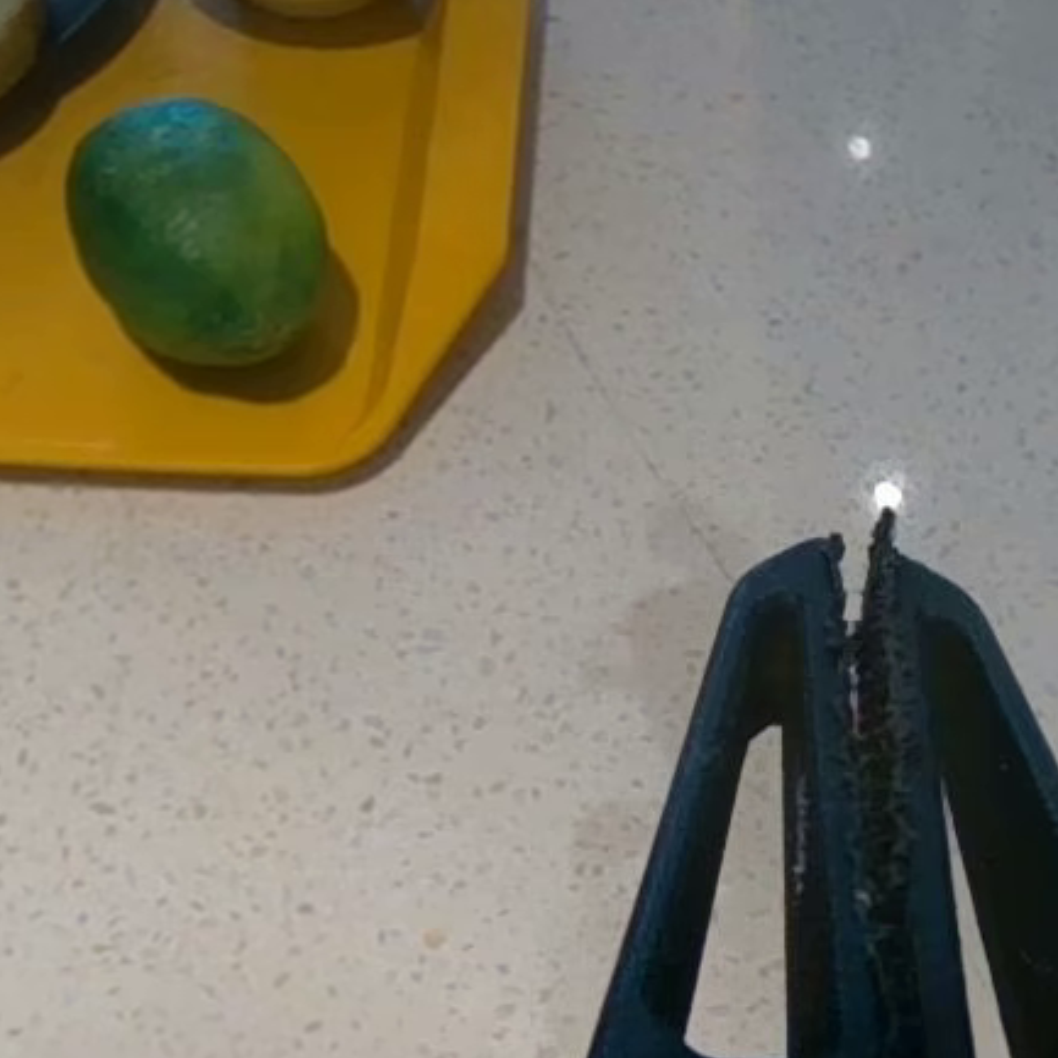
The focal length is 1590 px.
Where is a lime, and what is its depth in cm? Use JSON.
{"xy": [191, 206], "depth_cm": 39.5}
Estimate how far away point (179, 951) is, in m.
0.353
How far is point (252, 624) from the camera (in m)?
0.396
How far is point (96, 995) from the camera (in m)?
0.348
